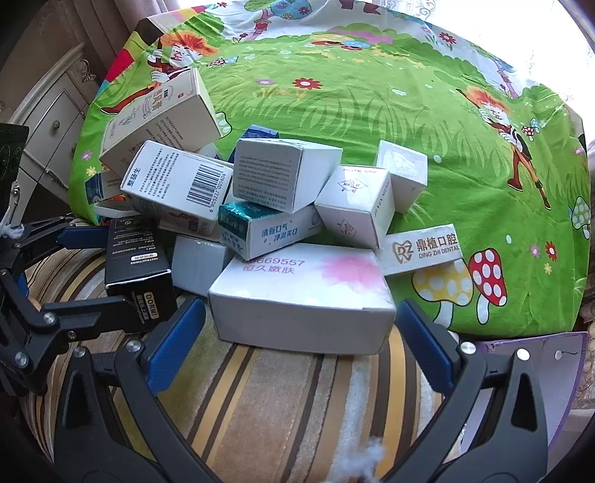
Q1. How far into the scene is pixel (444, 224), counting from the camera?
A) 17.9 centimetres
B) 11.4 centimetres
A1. A)

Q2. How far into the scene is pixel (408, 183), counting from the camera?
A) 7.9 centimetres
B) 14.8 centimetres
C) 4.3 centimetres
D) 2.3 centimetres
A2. B)

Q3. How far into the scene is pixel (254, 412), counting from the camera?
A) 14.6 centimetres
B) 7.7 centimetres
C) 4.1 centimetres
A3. B)

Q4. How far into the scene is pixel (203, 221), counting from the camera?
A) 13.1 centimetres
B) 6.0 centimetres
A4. A)

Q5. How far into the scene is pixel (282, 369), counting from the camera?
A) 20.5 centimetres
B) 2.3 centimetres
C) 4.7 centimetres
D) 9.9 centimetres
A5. D)

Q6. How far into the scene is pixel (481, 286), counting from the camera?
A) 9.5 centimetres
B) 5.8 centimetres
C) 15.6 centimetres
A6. C)

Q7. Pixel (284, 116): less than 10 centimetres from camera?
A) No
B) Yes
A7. A)

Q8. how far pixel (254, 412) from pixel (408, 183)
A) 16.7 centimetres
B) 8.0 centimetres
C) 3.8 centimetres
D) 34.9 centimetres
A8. A)

